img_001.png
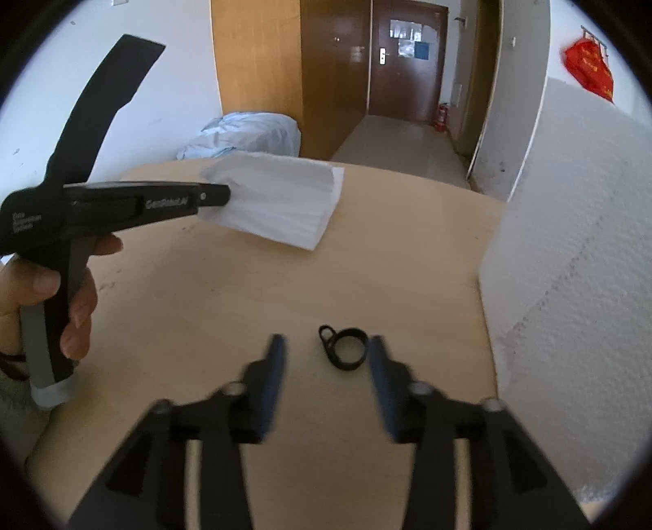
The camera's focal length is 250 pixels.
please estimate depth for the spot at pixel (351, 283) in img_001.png 7.0 in.
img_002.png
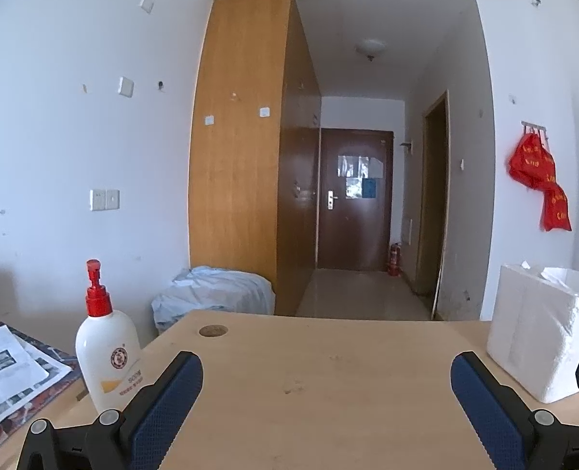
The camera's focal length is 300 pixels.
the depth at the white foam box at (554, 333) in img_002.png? 9.4 in.
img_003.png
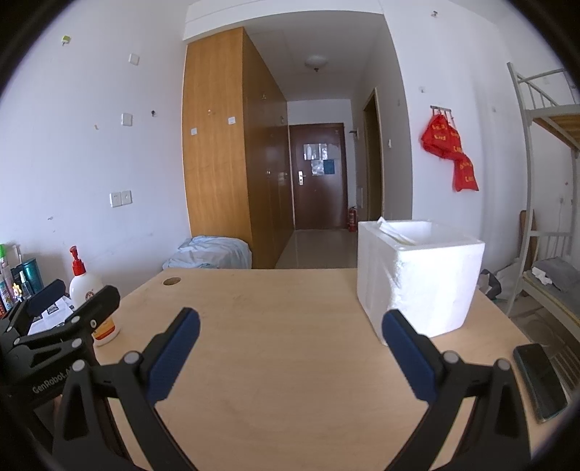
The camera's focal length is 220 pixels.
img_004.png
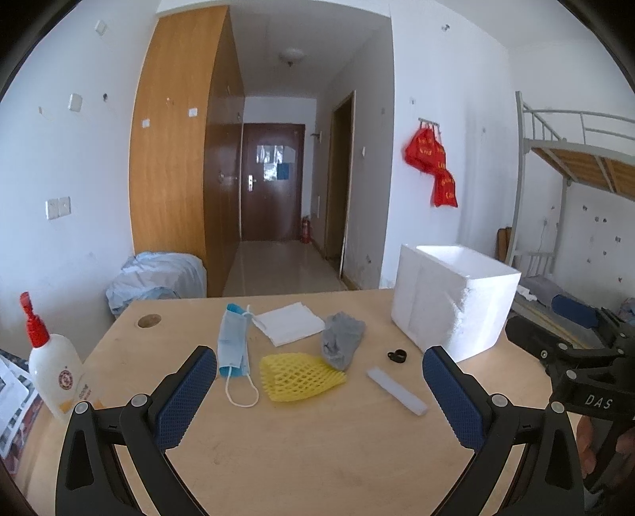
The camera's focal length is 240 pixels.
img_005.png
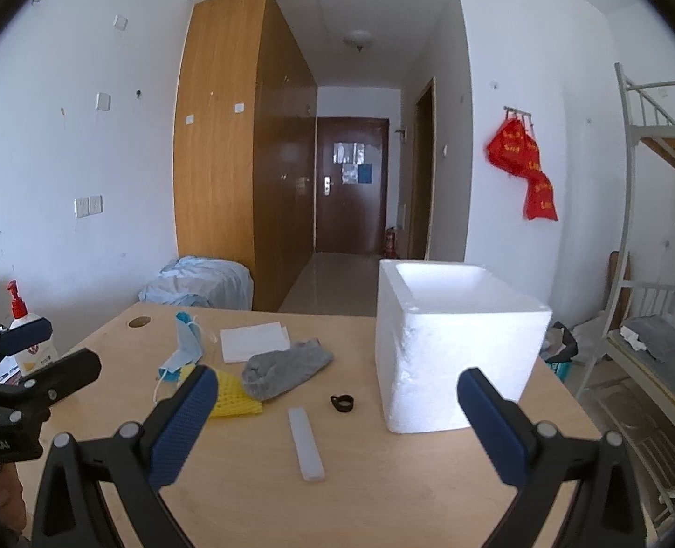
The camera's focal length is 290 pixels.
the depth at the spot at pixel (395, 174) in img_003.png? 69.2 in.
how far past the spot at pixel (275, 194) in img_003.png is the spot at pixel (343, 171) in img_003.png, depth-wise 46.0 in.
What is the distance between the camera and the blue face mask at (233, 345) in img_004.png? 14.8 in.
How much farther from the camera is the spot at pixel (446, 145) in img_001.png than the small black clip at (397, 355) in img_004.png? 80.7 in.
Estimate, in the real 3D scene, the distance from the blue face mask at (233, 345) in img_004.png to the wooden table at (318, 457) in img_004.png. 9.1 in.
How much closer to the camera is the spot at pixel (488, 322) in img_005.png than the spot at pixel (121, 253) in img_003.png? 32.4 in.
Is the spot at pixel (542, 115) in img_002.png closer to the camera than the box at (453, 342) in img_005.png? Nope.
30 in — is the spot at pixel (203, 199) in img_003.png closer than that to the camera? Nope.
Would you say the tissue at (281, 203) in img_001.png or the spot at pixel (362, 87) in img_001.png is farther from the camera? The spot at pixel (362, 87) in img_001.png.
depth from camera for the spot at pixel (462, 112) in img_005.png 56.7 in.
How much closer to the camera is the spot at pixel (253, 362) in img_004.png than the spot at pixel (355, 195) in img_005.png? 143.7 in.
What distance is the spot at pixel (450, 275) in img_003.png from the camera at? 10.1 in.
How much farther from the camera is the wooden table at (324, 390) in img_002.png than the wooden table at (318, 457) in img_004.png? 5.4 in.
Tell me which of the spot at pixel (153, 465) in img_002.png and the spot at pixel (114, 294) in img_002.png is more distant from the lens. The spot at pixel (114, 294) in img_002.png.
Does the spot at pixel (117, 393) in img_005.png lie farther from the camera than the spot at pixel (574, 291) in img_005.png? Nope.
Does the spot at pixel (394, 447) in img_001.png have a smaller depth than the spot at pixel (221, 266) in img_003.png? Yep.
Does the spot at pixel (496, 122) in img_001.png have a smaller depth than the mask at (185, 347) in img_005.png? Nope.
